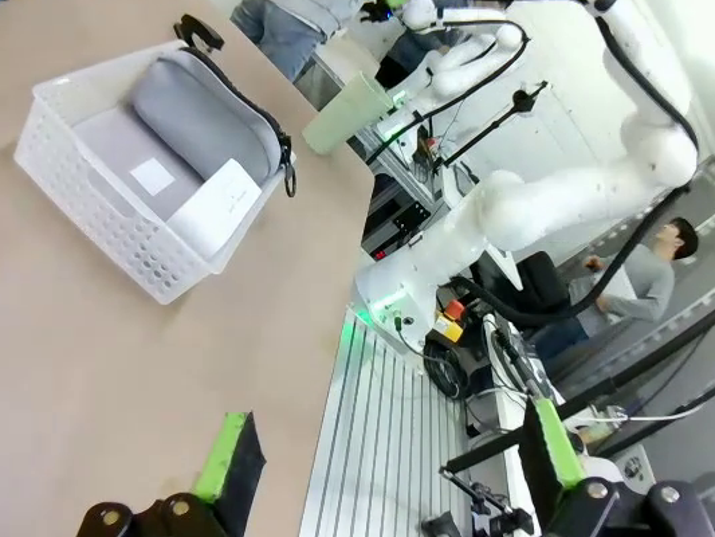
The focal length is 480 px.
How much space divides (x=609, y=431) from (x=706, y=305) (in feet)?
4.802

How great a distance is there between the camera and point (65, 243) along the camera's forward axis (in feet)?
1.144

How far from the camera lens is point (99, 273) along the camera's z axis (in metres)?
0.364

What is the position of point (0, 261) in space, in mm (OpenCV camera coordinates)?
(-263, -8, 290)

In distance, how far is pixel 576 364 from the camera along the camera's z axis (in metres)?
2.774

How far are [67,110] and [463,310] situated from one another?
0.941 m

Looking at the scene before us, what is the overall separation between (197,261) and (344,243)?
0.422 metres

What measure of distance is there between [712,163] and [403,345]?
2.715 metres

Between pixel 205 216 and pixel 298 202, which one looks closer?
pixel 205 216

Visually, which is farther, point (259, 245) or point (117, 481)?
point (259, 245)

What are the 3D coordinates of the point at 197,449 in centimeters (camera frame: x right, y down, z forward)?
(-12.4, 13.9, 34.4)

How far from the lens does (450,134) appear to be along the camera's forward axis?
268.5cm

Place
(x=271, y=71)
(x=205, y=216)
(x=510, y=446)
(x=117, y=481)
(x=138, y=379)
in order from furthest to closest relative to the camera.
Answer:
1. (x=271, y=71)
2. (x=510, y=446)
3. (x=205, y=216)
4. (x=138, y=379)
5. (x=117, y=481)

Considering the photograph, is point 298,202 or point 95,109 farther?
point 298,202

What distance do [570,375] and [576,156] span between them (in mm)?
1340

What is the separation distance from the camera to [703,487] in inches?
72.59

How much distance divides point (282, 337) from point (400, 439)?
42.8 cm

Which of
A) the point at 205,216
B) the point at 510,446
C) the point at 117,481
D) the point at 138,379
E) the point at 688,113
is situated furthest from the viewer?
the point at 688,113

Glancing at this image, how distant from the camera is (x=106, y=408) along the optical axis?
0.302 meters

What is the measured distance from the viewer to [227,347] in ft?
1.436

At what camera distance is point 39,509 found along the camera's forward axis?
0.722 ft

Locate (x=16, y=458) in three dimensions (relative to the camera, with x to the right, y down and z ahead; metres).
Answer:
(-0.208, 0.113, 0.228)

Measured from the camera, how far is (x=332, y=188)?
2.824ft
